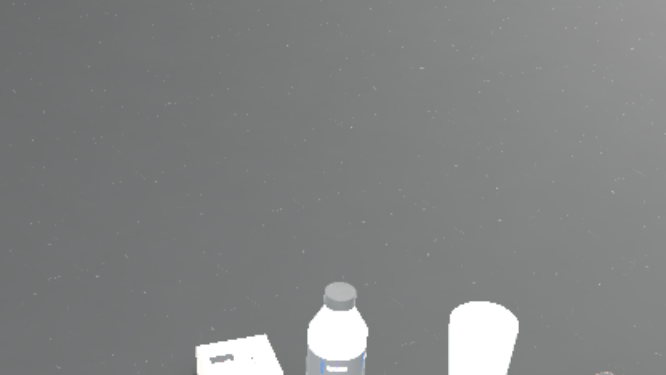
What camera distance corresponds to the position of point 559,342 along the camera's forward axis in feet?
5.247

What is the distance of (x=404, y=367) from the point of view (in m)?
1.552

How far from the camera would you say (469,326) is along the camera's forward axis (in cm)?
147.6

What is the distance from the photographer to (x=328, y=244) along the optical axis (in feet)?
5.675

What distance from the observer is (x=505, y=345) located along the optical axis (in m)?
1.418

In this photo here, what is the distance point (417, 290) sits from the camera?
1.663 metres

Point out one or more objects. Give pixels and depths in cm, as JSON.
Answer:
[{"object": "bottle", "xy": [335, 361], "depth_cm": 141.6}, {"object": "cup", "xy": [479, 361], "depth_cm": 142.5}]

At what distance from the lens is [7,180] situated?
1.808m

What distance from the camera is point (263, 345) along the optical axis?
59.73 inches
